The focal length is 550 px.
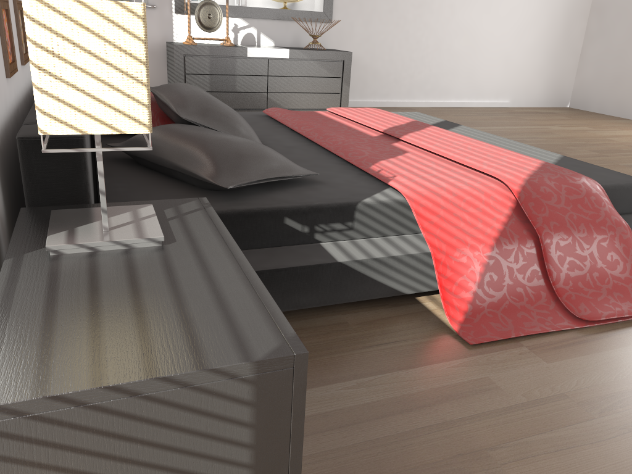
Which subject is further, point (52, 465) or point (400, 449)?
point (400, 449)

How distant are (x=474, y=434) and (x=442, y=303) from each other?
500 millimetres

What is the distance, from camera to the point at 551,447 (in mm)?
1189

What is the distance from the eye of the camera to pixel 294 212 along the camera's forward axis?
1.66m

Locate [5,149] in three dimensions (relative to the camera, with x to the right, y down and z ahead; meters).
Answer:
(-0.76, -0.22, 1.35)

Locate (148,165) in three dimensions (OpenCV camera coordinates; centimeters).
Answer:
(-60, -25, 195)

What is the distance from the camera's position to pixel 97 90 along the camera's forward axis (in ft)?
2.95

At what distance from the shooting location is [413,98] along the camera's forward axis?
6378mm

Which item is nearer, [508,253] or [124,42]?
[124,42]

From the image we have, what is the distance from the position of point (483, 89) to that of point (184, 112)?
214 inches

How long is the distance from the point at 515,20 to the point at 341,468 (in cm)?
663

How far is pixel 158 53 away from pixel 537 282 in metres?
4.50

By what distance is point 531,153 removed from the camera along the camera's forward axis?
104 inches

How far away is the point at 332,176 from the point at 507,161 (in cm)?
74

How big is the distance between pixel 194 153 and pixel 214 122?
429 mm

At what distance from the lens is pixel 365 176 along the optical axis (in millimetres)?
2041

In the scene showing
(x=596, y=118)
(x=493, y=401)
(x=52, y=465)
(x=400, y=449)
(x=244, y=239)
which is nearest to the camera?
(x=52, y=465)

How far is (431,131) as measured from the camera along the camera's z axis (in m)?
2.75

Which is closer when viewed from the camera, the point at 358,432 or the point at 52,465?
the point at 52,465

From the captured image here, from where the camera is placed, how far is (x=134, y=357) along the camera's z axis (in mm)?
689

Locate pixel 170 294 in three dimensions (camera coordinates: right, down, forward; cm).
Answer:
(-23, 9, 85)

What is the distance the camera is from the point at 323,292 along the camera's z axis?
1.60m

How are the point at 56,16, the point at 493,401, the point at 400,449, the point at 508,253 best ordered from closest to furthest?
the point at 56,16 → the point at 400,449 → the point at 493,401 → the point at 508,253
